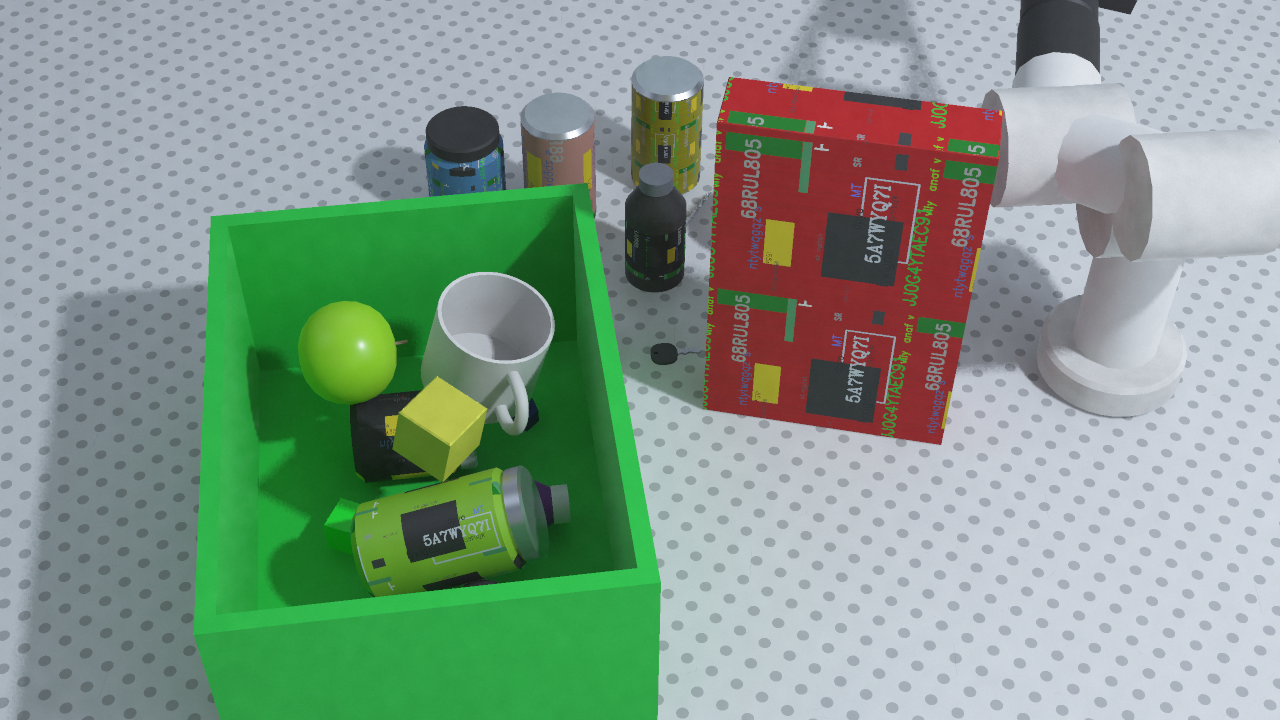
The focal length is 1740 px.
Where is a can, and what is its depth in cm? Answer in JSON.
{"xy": [667, 118], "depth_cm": 157.8}
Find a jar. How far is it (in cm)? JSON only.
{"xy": [464, 152], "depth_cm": 154.9}
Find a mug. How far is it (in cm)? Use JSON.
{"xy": [495, 333], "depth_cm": 141.9}
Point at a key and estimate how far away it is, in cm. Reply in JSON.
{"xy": [669, 353], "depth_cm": 150.9}
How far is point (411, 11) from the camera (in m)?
1.856
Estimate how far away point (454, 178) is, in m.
1.568
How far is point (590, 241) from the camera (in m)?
1.361
